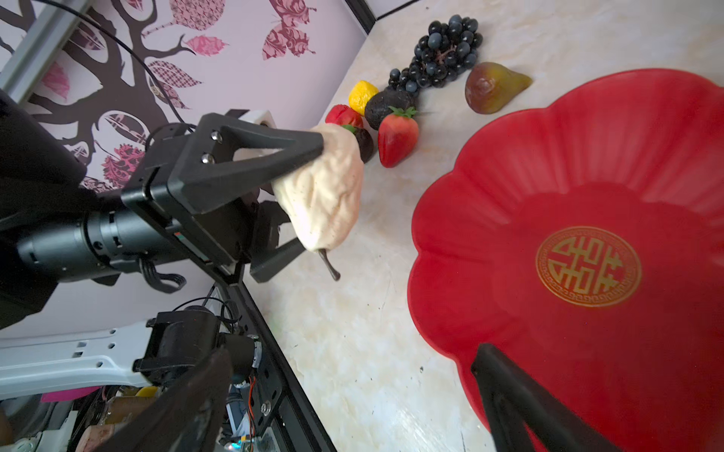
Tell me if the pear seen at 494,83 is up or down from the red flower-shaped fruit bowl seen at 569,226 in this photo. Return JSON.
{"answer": "up"}
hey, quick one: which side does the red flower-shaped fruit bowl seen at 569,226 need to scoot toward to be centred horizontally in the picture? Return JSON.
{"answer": "left"}
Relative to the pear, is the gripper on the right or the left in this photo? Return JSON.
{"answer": "left"}
